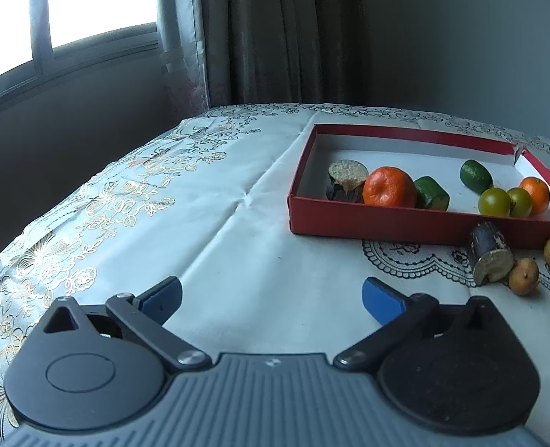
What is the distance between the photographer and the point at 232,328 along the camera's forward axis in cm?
15.1

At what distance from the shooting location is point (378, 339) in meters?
0.070

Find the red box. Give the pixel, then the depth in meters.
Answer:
(420,223), 0.179 meters

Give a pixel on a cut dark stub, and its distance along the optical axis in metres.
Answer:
(344, 179), 0.219 metres

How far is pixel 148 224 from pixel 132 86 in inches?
25.25

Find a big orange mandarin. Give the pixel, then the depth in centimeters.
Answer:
[389,192], 19.2 centimeters

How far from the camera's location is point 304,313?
15.7 cm

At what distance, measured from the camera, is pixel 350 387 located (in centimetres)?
5.2

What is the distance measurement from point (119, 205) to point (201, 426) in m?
0.298

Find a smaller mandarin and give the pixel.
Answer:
(536, 194)

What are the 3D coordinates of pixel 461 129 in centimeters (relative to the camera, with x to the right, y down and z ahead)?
(36.5, -18.0, 42.2)

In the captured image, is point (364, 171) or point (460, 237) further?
point (364, 171)

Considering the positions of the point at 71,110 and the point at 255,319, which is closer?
the point at 255,319

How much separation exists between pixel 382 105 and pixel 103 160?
46.14 inches

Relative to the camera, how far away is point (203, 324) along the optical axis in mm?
154

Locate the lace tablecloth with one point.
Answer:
(214, 214)

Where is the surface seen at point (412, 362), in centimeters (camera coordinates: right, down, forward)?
(3.4, 3.5, 5.6)

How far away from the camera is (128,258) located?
20.7 cm

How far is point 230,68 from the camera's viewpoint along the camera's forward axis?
66.0 cm

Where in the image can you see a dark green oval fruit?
(475, 175)

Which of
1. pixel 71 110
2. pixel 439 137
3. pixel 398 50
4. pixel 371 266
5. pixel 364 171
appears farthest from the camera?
pixel 398 50

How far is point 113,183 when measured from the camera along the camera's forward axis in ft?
1.088

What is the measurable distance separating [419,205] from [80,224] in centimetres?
34.1
